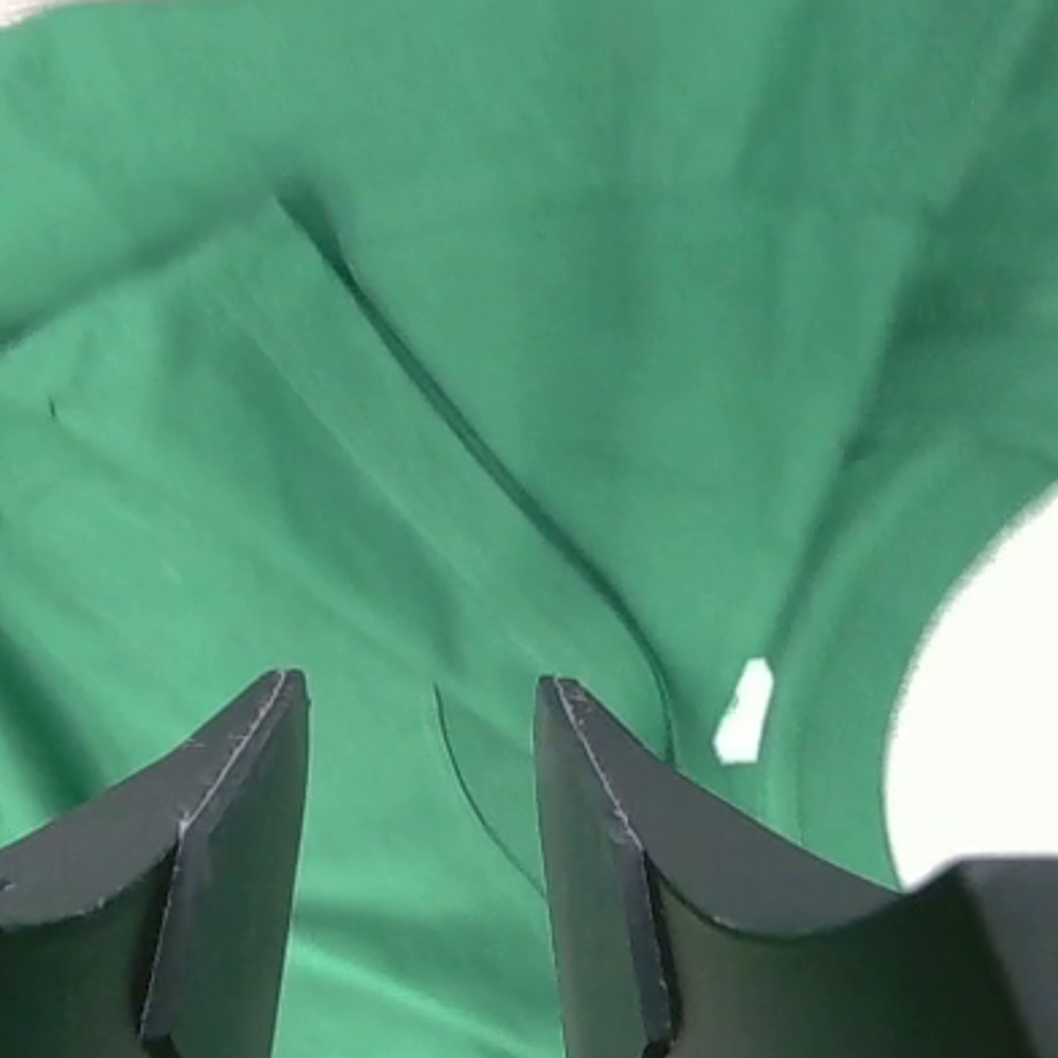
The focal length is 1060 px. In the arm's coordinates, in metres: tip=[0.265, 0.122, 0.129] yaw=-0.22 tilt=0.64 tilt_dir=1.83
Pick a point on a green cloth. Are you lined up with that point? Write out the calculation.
Green cloth: pixel (382, 326)
Spot straight below the gripper: (583, 503)
Offset right in the image: about -0.051 m
Offset up in the image: about 0.040 m
Image right, in the arm's axes = (cos(yaw), sin(yaw)) = (cos(-0.22), sin(-0.22)) = (0.976, -0.218)
Image up, in the arm's axes = (-sin(yaw), cos(yaw)) = (0.218, 0.976)
Move = offset right * image right + offset up * image up = -0.051 * (0.976, -0.218) + 0.040 * (0.218, 0.976) = (-0.041, 0.050) m
New position = tip + move = (0.265, 0.122) + (-0.041, 0.050) = (0.224, 0.172) m
Distance to move = sqrt((-0.041)^2 + 0.050^2) = 0.065 m
Lined up (within 0.02 m)? 0.065 >= 0.02, so no
